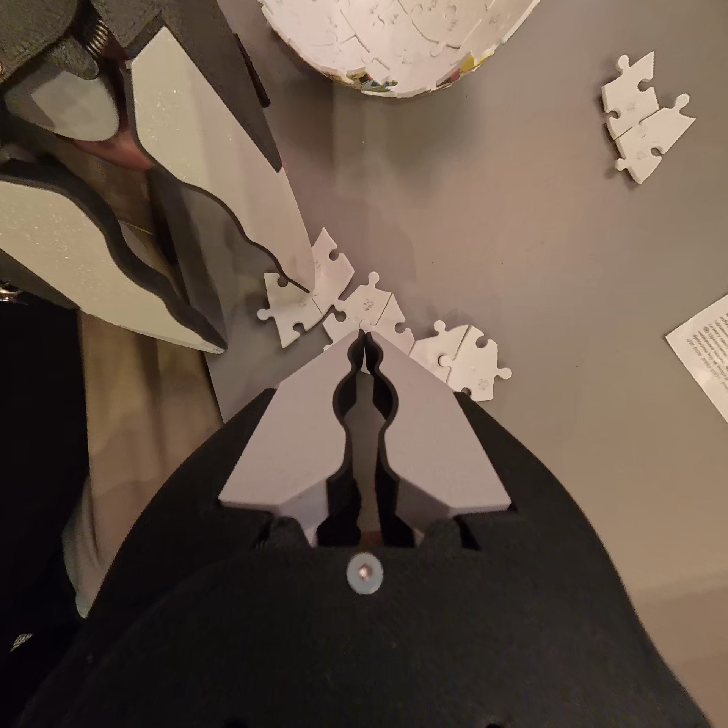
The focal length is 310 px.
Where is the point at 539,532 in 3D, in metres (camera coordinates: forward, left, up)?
(0.060, -0.034, -0.033)

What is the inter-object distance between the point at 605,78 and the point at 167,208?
239 mm

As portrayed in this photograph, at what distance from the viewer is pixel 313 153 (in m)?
0.162

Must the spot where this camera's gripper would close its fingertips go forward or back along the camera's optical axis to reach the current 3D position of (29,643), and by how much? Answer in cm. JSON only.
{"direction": "forward", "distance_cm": 5.9}

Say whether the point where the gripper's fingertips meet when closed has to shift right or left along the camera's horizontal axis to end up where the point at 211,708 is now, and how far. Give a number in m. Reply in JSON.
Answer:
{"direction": "left", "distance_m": 0.019}

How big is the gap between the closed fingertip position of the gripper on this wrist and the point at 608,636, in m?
0.126

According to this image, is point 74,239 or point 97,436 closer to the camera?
point 74,239

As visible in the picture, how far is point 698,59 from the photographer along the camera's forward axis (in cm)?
15.6

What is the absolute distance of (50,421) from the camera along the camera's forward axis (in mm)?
141

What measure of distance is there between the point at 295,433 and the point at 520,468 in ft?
0.184

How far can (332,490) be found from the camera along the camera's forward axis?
0.070 meters

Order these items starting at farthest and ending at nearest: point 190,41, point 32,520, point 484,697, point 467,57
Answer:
1. point 32,520
2. point 467,57
3. point 190,41
4. point 484,697

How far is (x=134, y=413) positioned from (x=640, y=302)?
265 millimetres

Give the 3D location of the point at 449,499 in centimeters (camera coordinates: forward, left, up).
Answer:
(6.5, -1.8, -2.9)

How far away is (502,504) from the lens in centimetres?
6.4

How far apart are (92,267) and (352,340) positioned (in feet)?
0.300

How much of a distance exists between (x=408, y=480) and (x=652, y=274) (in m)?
0.173

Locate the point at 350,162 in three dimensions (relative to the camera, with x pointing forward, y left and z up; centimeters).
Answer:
(16.1, 0.7, 10.6)

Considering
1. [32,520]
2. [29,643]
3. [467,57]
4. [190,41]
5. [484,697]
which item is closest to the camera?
[484,697]

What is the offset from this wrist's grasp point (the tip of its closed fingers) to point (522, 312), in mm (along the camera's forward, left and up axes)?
(2, -80, 12)

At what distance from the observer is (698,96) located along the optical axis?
0.510ft

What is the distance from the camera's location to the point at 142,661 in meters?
0.041

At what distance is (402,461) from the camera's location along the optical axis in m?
0.074

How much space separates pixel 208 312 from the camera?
0.161 metres

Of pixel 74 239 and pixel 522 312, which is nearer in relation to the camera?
pixel 74 239

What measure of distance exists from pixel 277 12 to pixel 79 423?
21.3 cm

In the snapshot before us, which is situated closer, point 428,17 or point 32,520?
point 32,520
